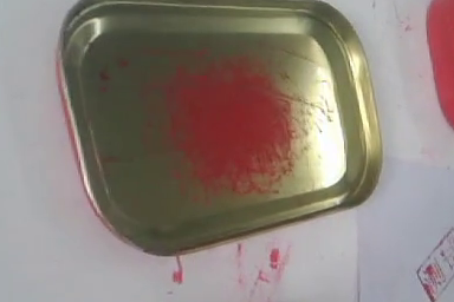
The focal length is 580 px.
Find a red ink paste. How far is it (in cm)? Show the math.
Pixel: (232, 124)
Endpoints: (224, 61), (237, 192)
Apparent size = √((237 - 224)² + (192 - 61)²) = 132 px
Physical size ≈ 4.8 cm
Depth = focal length × physical size / apparent size = 580 × 4.8 / 132 = 21.1 cm
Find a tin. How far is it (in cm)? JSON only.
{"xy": [142, 53], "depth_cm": 19.0}
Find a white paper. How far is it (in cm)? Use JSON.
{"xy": [439, 228], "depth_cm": 28.6}
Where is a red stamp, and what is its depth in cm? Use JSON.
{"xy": [445, 263], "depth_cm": 28.6}
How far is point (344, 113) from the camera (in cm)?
24.9
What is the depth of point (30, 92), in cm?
16.9
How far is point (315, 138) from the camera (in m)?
0.24
